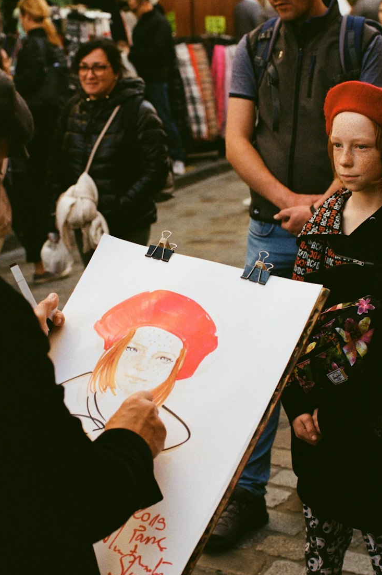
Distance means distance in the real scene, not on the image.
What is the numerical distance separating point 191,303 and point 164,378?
19cm

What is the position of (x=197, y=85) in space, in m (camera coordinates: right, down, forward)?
(0.08, -2.78, 11.56)

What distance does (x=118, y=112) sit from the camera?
4.57m

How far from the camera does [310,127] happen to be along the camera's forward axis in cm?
313

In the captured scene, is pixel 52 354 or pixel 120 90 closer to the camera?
pixel 52 354

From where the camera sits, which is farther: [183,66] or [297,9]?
[183,66]

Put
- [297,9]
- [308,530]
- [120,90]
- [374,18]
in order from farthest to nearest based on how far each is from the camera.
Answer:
[374,18] → [120,90] → [297,9] → [308,530]

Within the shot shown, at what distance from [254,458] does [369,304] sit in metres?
1.41

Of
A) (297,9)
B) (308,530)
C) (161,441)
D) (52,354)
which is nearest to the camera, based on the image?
(161,441)

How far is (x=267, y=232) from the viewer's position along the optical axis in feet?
10.8

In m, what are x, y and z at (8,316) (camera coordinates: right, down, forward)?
(-0.27, 0.04, 1.21)

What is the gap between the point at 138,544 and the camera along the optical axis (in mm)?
1560

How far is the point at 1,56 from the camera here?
20.9ft

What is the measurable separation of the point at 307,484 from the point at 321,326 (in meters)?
0.48

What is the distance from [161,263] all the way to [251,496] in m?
1.62

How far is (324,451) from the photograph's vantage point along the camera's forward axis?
2162 mm

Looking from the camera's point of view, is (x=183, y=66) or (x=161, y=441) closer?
(x=161, y=441)

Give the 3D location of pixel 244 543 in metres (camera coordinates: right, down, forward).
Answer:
(0.21, 1.00, 3.20)

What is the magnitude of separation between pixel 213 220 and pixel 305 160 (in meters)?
5.90

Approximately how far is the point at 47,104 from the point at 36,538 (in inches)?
255

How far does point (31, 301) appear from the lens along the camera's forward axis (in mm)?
1808

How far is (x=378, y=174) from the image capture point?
2.13 meters

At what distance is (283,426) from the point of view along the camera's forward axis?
4.33 meters
